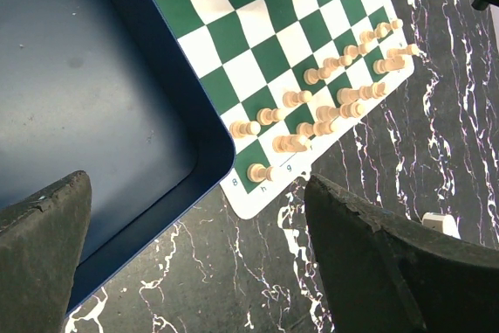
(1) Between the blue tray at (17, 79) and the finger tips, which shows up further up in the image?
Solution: In the image, the blue tray at (17, 79) appears further up.
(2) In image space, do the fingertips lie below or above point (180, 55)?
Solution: In the image, the fingertips are below point (180, 55).
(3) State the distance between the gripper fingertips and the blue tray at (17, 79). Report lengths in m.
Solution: The separation between the fingertips and the blue tray at (17, 79) measures 0.164 m.
